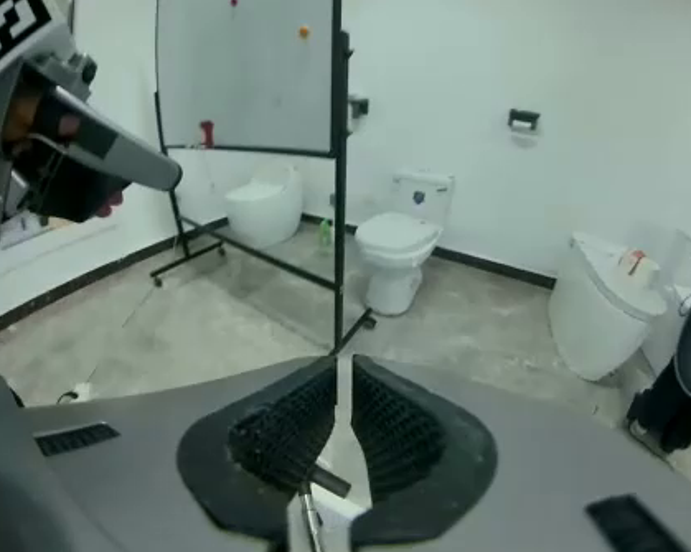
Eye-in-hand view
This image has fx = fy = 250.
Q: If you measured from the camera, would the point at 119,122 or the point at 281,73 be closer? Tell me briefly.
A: The point at 281,73, I think.
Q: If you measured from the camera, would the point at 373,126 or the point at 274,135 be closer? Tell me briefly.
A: The point at 274,135, I think.
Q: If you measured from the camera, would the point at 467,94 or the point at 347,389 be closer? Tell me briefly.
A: The point at 347,389, I think.
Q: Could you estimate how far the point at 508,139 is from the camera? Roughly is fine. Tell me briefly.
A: Close to 1.24 m.
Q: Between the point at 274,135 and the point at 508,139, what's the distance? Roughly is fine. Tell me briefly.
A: It's about 1.42 m.
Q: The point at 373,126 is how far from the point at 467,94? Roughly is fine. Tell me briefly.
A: Just about 0.70 m.
